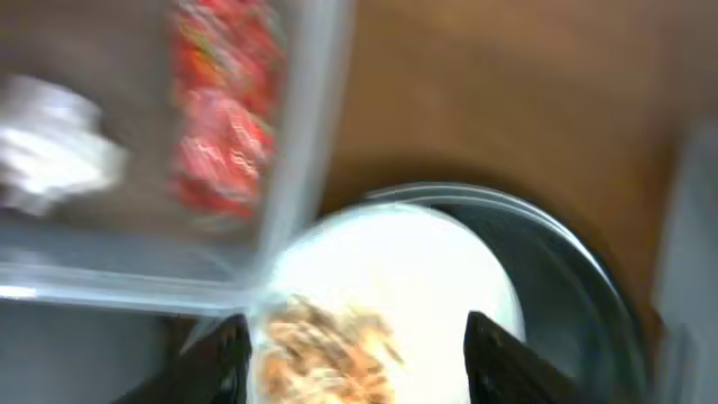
Along the depth axis, the white tissue @ 56,147 lies beyond the spot at pixel 163,377 by 14.6 cm.
Measured from the camera, the spot at pixel 549,136 is 28.5 cm away.
Of the red wrapper @ 226,125 and the spot at pixel 636,275, the camera is closer to the red wrapper @ 226,125.
In the real scene, the white tissue @ 56,147 and the red wrapper @ 226,125 are separated by 9.5 cm, point to point.
The spot at pixel 554,233 is at a depth of 27.6 cm.
As the crow flies, the spot at pixel 163,377 to the spot at pixel 549,136 is 29.9 cm.
The camera is separated from the spot at pixel 443,363 by 24.2 cm.
From the spot at pixel 636,275 to the spot at pixel 318,222 it is 27.3 cm.
